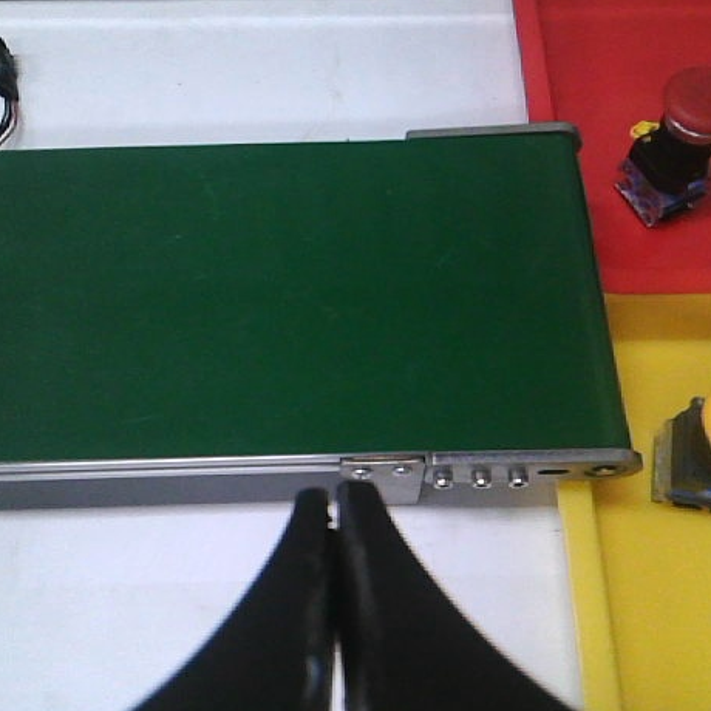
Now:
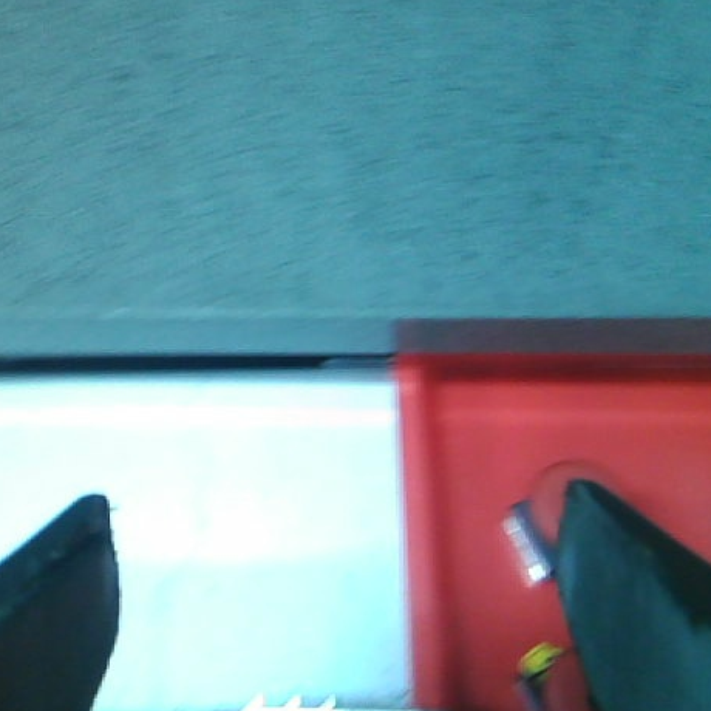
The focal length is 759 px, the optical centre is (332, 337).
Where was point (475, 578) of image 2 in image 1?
[582, 116]
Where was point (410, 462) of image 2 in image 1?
[530, 13]
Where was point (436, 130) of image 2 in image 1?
out of view
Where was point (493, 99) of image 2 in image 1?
out of view
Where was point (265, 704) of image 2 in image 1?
hidden
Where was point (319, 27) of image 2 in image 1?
out of view
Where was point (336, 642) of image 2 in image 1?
hidden
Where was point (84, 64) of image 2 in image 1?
out of view
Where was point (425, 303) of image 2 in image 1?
out of view
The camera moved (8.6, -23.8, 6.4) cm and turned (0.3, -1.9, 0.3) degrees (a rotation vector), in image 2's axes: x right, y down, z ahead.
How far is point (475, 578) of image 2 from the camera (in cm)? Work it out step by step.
In image 1: (582, 116)
Lens distortion: small
Corrected for the turn = (582, 116) rotated by (-0.3, 1.9, -0.3) degrees = (609, 116)
Parallax in y = 116 − 578 = -462 px
Pixels from centre = 116 − 337 = -221 px
Depth = (focal length × move down − pixels from centre × move ahead) / parallax = (759 × (-23.8) − (-221) × 6.4) / (-462) = (-18064.2 − (-1414.4)) / (-462) = -16649.8 / (-462) = 36.0 cm
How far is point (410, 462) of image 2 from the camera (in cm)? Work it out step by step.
In image 1: (530, 13)
Lens distortion: small
Corrected for the turn = (530, 13) rotated by (-0.3, 1.9, -0.3) degrees = (555, 14)
Parallax in y = 14 − 462 = -448 px
Pixels from centre = 14 − 337 = -323 px
Depth = (focal length × move down − pixels from centre × move ahead) / parallax = (759 × (-23.8) − (-323) × 6.4) / (-448) = (-18064.2 − (-2067.2)) / (-448) = -15997 / (-448) = 35.7 cm
